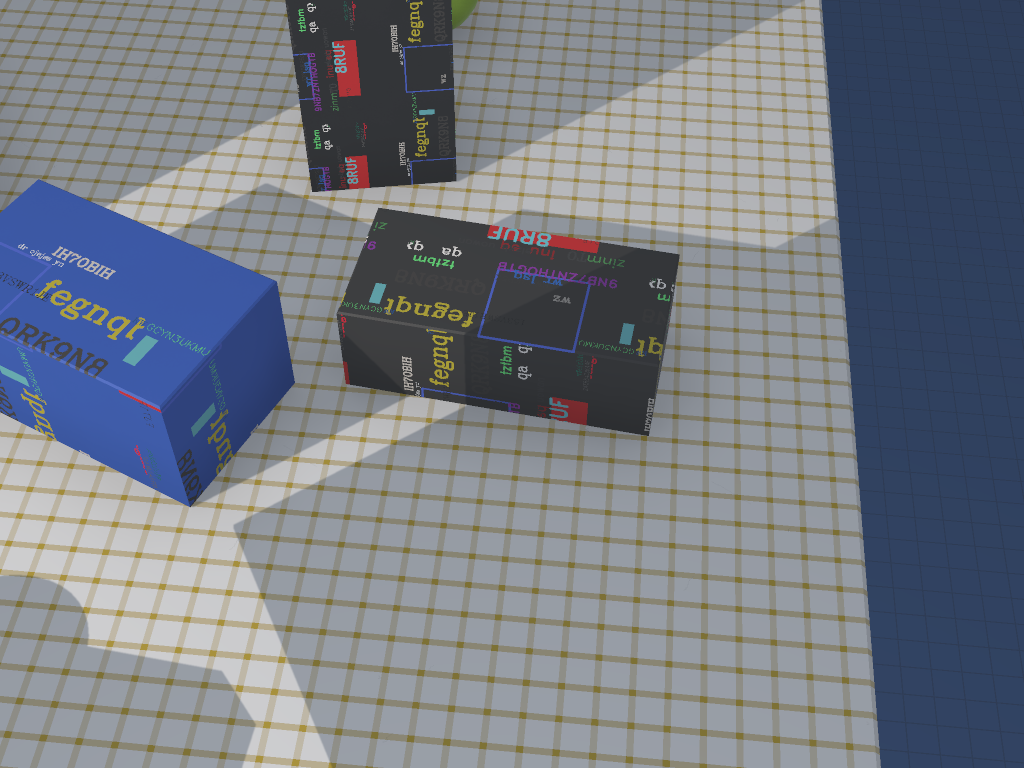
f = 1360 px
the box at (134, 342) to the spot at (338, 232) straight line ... 157 mm
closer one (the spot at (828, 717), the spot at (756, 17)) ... the spot at (828, 717)
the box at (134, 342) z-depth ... 525 mm
